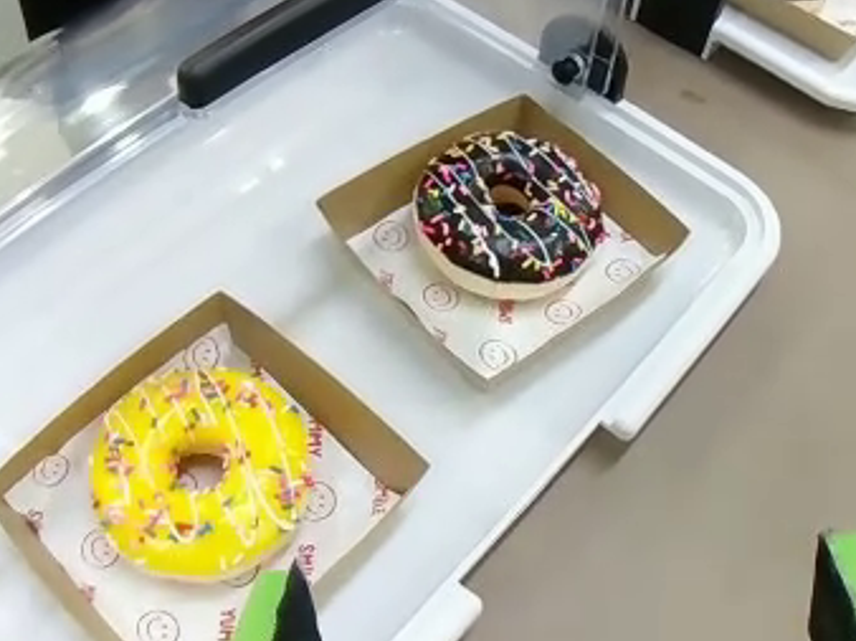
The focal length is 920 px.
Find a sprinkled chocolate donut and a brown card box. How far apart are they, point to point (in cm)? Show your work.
Sprinkled chocolate donut: at (507, 211), depth ≈ 44.9 cm
Brown card box: at (327, 401), depth ≈ 38.6 cm
Gap in the image plane ≈ 11.5 cm
Depth gap = 44.9 − 38.6 = 6.3 cm
Total distance = √(gap in the image plane² + depth gap²) = √(11.5² + 6.3²) = 13.1 cm
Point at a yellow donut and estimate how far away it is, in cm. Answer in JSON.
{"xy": [181, 530], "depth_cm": 33.0}
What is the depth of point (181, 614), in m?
0.34
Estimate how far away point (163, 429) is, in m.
0.35
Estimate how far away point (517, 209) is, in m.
0.45
